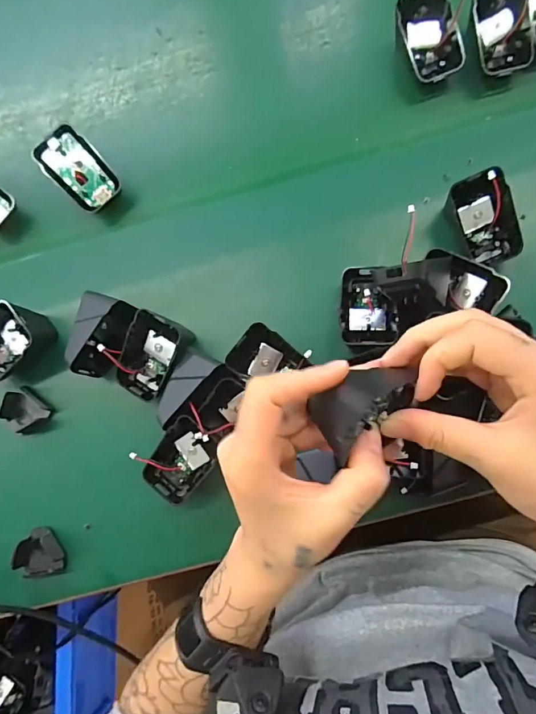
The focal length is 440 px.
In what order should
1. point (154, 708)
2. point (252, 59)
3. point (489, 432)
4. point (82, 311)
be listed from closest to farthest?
1. point (489, 432)
2. point (154, 708)
3. point (82, 311)
4. point (252, 59)

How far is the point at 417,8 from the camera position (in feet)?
1.236

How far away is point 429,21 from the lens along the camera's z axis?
1.266 feet

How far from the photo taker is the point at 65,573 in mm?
365

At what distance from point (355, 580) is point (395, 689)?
0.143 m

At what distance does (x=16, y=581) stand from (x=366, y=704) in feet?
0.970

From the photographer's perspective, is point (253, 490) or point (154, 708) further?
point (154, 708)

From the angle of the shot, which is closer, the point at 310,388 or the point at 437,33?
the point at 310,388

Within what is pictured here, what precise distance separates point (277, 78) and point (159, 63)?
0.117 m

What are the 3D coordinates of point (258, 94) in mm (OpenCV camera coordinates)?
(-8, -242, 419)

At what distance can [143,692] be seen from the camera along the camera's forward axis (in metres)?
0.302

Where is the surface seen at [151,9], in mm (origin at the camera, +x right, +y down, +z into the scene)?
(-113, -343, 460)

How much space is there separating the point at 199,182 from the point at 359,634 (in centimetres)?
41.3

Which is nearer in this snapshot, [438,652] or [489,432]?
[489,432]

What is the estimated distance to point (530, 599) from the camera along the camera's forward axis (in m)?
0.249

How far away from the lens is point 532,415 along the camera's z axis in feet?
0.635

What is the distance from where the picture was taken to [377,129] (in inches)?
15.75

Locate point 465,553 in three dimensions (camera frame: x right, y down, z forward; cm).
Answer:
(19.5, 19.4, 41.0)

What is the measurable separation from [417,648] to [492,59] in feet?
1.609

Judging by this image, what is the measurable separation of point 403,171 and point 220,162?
16.5cm

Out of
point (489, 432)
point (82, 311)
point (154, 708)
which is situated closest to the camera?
point (489, 432)

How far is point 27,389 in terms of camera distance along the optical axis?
1.272 ft

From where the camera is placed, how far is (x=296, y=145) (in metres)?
0.408
